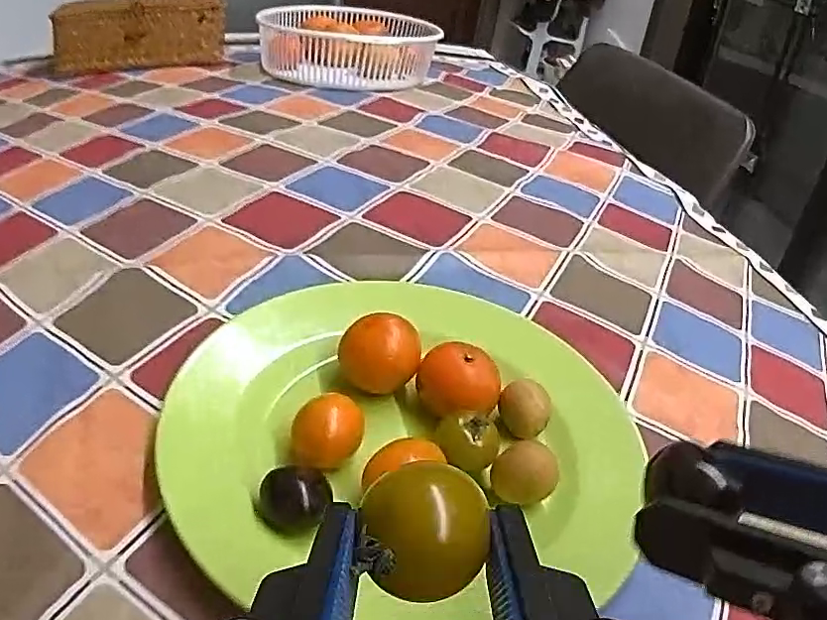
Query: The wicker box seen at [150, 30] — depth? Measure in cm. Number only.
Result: 69
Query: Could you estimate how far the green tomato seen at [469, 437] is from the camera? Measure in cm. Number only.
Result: 26
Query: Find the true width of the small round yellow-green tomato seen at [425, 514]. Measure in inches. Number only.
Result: 1
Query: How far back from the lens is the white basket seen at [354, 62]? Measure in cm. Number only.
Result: 71
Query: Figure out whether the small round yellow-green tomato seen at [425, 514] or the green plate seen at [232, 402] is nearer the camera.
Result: small round yellow-green tomato
